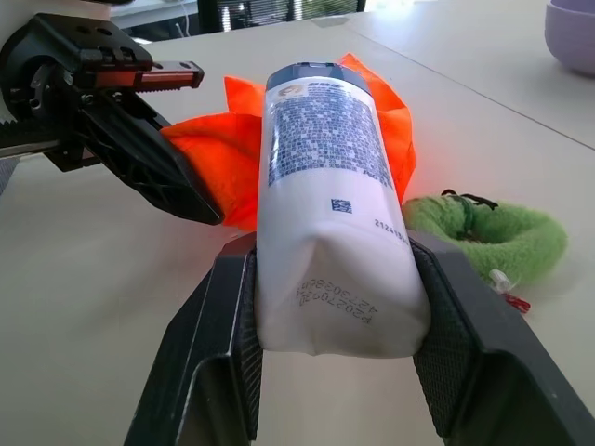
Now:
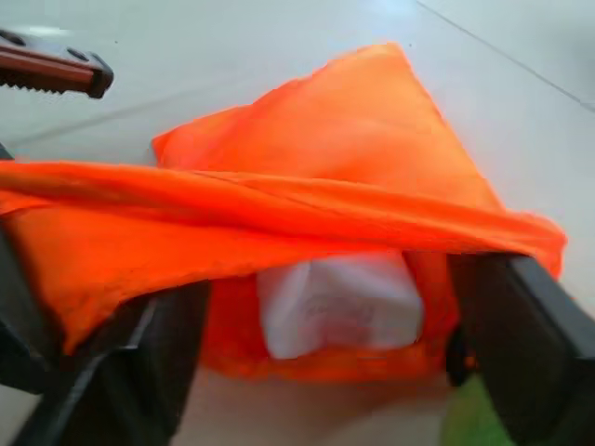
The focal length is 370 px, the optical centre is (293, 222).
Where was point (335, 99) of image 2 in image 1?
hidden
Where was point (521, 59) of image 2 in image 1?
[465, 84]
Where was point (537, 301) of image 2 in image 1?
on the gripper
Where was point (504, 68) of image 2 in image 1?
[451, 90]
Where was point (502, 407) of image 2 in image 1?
on the gripper
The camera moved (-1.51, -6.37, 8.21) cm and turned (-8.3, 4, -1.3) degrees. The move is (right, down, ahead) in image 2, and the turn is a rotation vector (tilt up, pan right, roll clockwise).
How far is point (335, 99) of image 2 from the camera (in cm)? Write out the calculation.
In image 1: hidden, so can't triangulate
Depth ≈ 14.3 cm
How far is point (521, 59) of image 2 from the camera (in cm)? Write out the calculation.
In image 1: (465, 84)
Lens distortion: small
Corrected for the turn = (465, 84) rotated by (8.3, -4, 1.3) degrees = (448, 28)
Parallax in x = 448 − 521 = -73 px
Pixels from centre = 448 − 293 = 155 px
Depth = (focal length × move right − pixels from centre × move ahead) ÷ parallax = (370 × (-1.51) − 155 × 8.21) ÷ (-73) = (-558.7 − 1272.55) ÷ (-73) = -1831.25 ÷ (-73) = 25.1 cm
